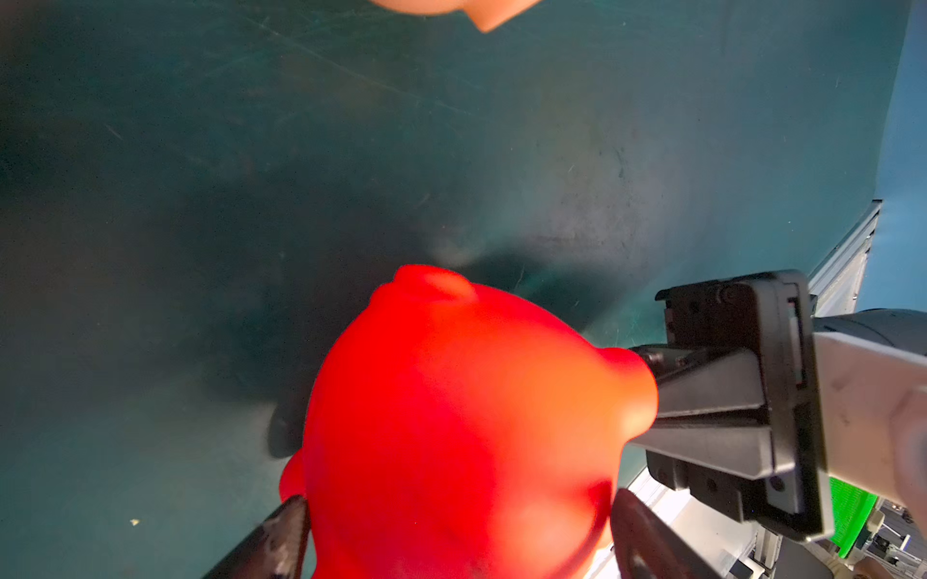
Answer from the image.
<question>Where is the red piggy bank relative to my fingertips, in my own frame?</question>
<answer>Right 0.4 centimetres, then up 2.7 centimetres, then back 0.3 centimetres</answer>
